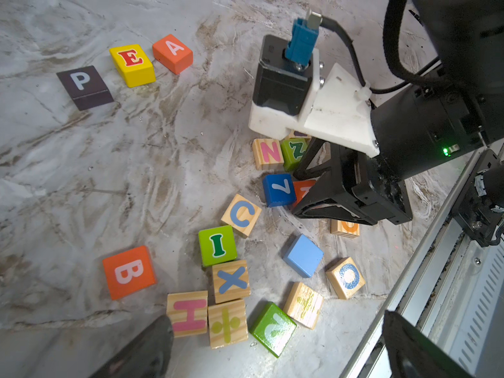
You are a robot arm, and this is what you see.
What's the distance between the plain light blue block at <304, 254> and the green block at <274, 327>?
A: 6.6cm
B: 4.1cm
Answer:
A
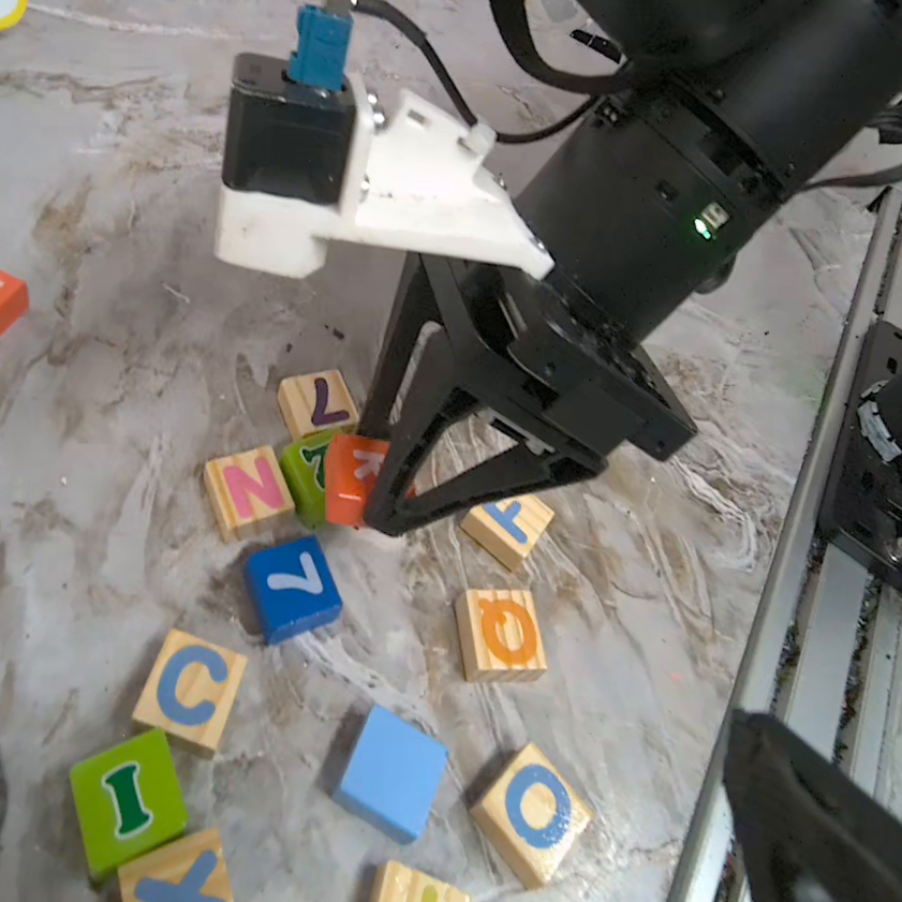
What's the distance between the plain light blue block at <395, 771> and the green block at <122, 785>?
A: 2.8cm
B: 8.8cm
C: 1.5cm
D: 4.9cm
Answer:
B
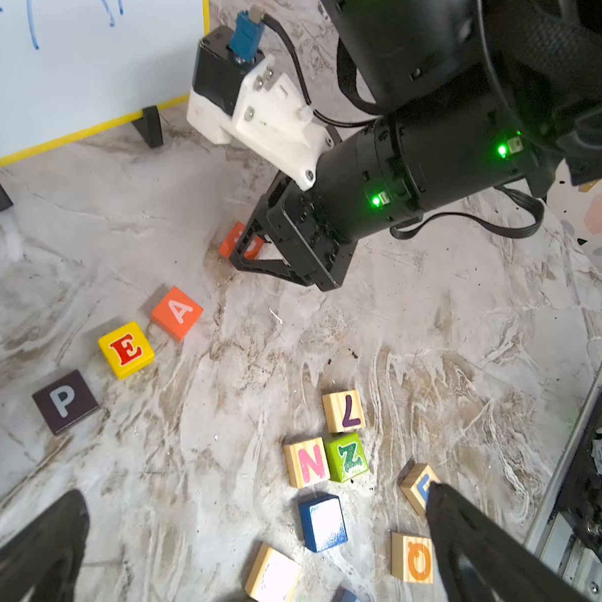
What's the distance between the plain light blue block at <321, 512> and the green block at <344, 450>?
A: 9.1cm
B: 4.6cm
Answer:
B
